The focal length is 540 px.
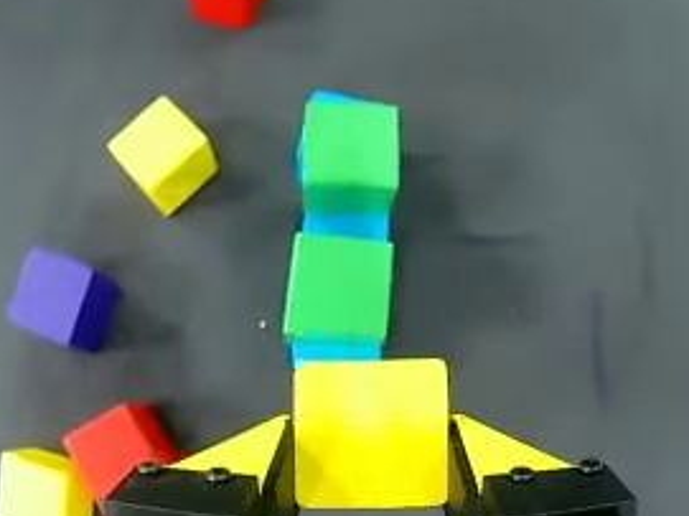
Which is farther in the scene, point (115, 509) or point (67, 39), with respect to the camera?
point (67, 39)

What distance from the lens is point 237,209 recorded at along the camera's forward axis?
22.1 centimetres

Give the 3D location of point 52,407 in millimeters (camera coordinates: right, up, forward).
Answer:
(-122, -63, 195)

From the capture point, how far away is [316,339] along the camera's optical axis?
0.154 m

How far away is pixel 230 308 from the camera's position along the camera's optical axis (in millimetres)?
210

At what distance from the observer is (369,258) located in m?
0.158

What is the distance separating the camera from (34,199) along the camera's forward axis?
217 millimetres

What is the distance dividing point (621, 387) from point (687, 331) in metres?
0.048

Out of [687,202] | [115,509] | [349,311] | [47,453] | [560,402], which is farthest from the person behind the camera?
[687,202]

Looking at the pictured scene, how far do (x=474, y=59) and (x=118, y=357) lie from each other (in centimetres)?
21.3

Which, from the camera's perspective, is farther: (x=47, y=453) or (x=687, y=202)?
(x=687, y=202)

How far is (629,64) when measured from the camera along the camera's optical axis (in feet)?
0.840

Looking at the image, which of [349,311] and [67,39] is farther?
[67,39]

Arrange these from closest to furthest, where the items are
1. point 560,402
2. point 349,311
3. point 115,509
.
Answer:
point 115,509
point 349,311
point 560,402

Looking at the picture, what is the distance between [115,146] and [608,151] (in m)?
0.225

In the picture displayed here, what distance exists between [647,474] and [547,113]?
179 mm

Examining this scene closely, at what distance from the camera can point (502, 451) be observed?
89mm

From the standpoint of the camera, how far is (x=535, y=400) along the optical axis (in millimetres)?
207

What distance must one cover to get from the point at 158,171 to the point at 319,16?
0.120 metres

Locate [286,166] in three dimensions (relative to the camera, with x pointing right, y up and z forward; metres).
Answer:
(-0.025, 0.039, 0.228)

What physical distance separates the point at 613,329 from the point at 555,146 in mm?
91

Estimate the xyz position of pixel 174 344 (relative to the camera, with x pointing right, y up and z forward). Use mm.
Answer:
(-68, -35, 205)

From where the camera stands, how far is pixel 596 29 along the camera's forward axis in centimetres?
26.1
